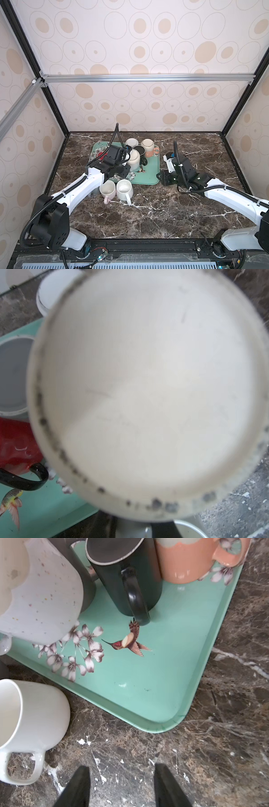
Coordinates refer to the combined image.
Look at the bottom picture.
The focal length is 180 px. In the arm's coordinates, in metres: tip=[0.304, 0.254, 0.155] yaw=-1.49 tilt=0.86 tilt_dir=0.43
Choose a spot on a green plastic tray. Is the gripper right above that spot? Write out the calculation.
Green plastic tray: pixel (143, 694)
Spot straight below the gripper: (163, 752)
Offset right in the image ≈ -0.022 m
Offset up in the image ≈ 0.069 m
Image right, in the arm's axes = (cos(yaw), sin(yaw)) = (cos(-1.49), sin(-1.49)) = (0.081, -0.997)
Image up, in the arm's axes = (-sin(yaw), cos(yaw)) = (0.997, 0.081)
Move = offset right · image right + offset up · image up = -0.022 · (0.081, -0.997) + 0.069 · (0.997, 0.081) = (0.067, 0.028) m
Goal = tip + move = (0.304, 0.254) + (0.067, 0.028) = (0.371, 0.282) m
Distance to move = √(0.067² + 0.028²) = 0.073 m
Lined up (within 0.02 m)? 0.073 ≥ 0.02, so no
